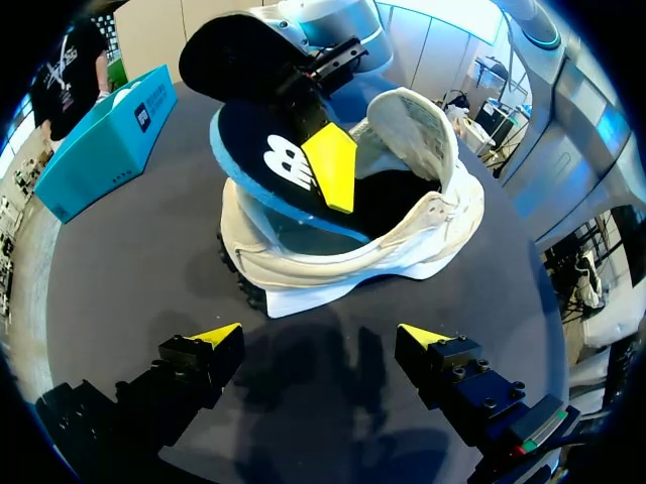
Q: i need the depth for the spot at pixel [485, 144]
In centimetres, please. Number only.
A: 145.7
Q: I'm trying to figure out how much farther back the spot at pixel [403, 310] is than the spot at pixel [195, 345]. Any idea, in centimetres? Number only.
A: 12.9
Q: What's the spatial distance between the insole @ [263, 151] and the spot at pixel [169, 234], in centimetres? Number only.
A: 21.6
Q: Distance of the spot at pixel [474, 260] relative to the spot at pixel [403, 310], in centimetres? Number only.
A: 12.8
